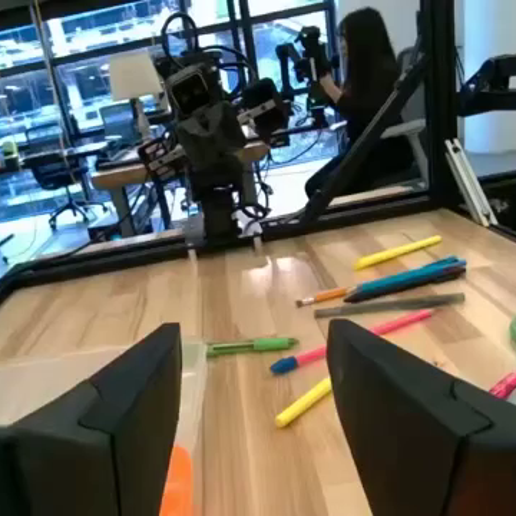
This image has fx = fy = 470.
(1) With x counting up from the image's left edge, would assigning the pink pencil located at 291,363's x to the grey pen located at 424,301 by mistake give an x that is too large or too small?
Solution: too small
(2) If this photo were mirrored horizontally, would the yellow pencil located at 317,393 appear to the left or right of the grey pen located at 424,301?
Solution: right
